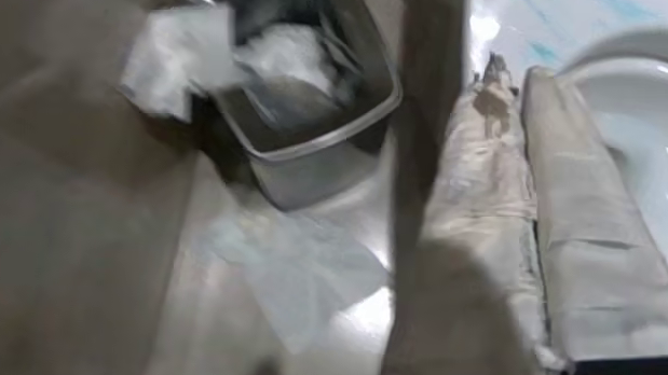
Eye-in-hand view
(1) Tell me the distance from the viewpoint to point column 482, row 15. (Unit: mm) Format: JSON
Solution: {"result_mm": 608}
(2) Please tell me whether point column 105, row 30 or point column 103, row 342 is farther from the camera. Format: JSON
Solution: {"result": "point column 103, row 342"}
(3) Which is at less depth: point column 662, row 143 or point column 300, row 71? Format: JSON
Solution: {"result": "point column 662, row 143"}
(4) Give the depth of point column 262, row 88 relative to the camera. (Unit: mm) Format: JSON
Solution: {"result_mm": 771}
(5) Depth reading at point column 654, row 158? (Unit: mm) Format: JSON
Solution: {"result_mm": 743}
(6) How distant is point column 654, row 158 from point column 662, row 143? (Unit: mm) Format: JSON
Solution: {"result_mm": 20}
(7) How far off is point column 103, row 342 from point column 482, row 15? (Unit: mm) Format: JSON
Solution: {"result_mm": 513}
